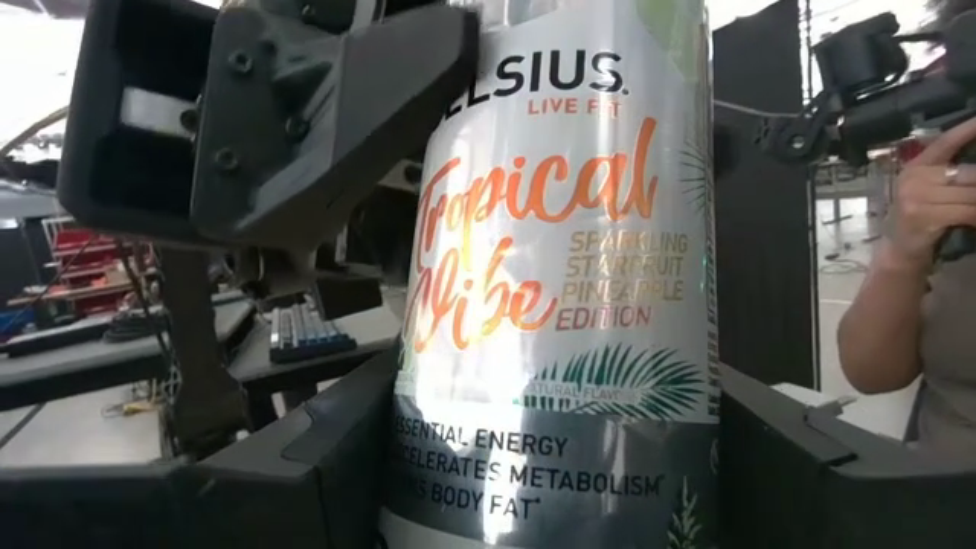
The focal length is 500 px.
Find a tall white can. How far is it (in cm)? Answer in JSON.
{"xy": [554, 447], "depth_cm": 6.5}
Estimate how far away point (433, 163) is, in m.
0.088
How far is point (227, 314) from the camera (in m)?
1.094
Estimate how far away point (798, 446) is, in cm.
6.4
